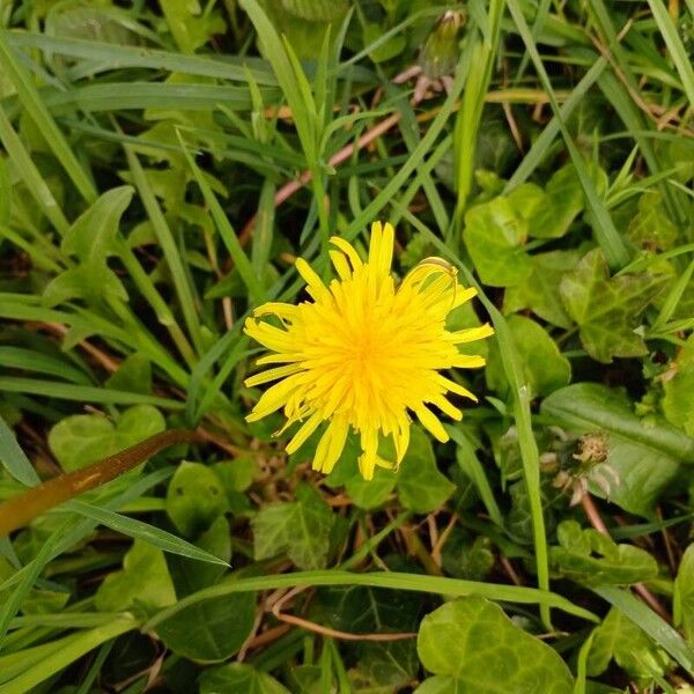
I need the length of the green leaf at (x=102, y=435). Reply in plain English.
Estimated 1.0 inches.
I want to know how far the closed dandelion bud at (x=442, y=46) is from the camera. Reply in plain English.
9.9 inches, roughly.
